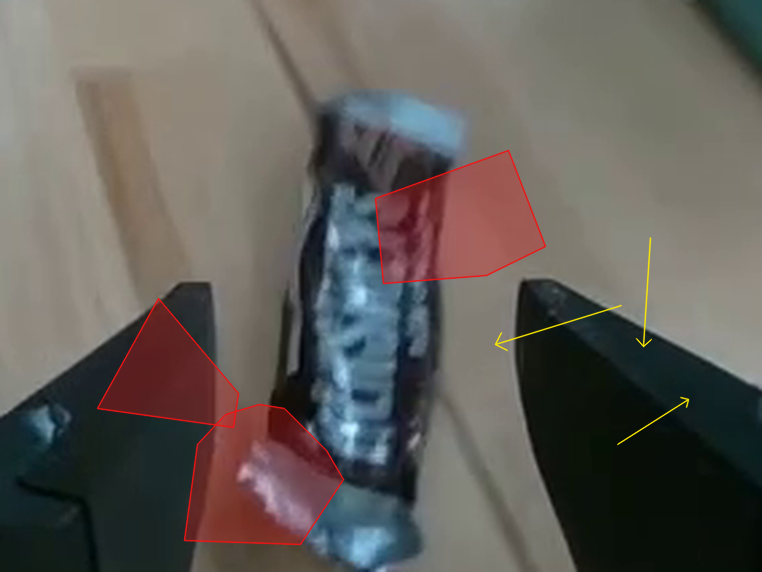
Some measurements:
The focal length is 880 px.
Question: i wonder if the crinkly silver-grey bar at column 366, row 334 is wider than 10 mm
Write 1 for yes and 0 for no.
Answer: 1

